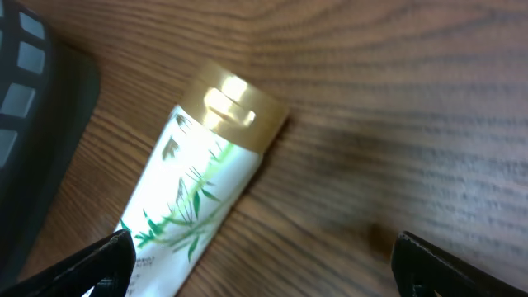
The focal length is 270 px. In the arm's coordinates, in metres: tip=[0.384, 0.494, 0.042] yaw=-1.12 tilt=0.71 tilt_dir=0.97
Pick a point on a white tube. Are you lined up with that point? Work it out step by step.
White tube: at (194, 194)
Spot straight below the gripper: (297, 229)
Gap right in the image ≈ -0.036 m
Gap up in the image ≈ 0.017 m
Image right, in the arm's axes = (cos(yaw), sin(yaw)) = (cos(-1.12), sin(-1.12)) = (0.436, -0.900)
Image up, in the arm's axes = (-sin(yaw), cos(yaw)) = (0.900, 0.436)
Move = gap right * image right + gap up * image up = -0.036 * (0.436, -0.900) + 0.017 * (0.900, 0.436) = (0.000, 0.040) m
New position = tip + move = (0.384, 0.494) + (0.000, 0.040) = (0.384, 0.534) m
Distance to move = sqrt(0.000^2 + 0.040^2) = 0.040 m
Lined up (within 0.02 m)? 0.040 >= 0.02, so no
